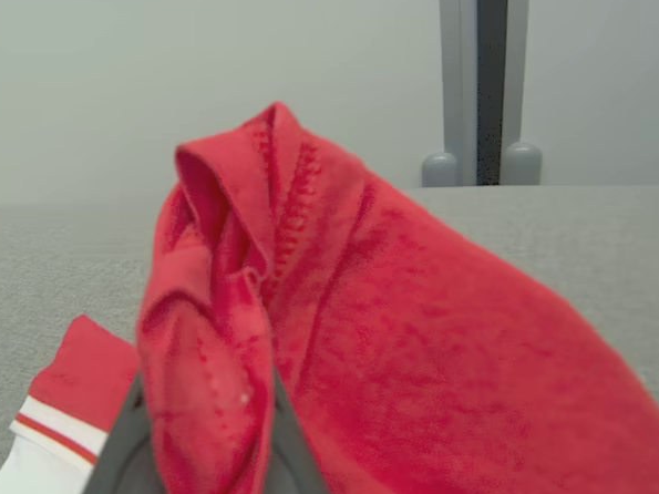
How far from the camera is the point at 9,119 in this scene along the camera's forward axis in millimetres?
803

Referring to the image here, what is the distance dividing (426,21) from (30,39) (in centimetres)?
51.7

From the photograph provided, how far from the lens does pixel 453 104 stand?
0.69 metres

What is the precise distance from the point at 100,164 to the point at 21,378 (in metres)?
0.64

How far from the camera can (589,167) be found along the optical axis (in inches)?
27.44

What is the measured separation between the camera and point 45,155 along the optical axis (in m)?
0.82

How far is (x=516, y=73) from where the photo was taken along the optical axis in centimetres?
66.1

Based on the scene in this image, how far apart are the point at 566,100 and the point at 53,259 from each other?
559 mm

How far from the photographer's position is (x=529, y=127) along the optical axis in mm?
687

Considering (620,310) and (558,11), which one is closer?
(620,310)

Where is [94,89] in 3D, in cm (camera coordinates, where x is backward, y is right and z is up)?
(-74.9, -32.6, 22.4)

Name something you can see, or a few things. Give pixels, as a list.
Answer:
- garment (215, 392)

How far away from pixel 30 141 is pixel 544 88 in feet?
2.33

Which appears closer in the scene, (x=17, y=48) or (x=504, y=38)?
(x=504, y=38)

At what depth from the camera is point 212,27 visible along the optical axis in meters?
0.68

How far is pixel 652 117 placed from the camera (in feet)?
2.15

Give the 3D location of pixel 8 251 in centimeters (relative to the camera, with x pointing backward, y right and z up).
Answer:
(-37.9, -24.3, 0.1)

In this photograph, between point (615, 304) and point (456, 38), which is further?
point (456, 38)
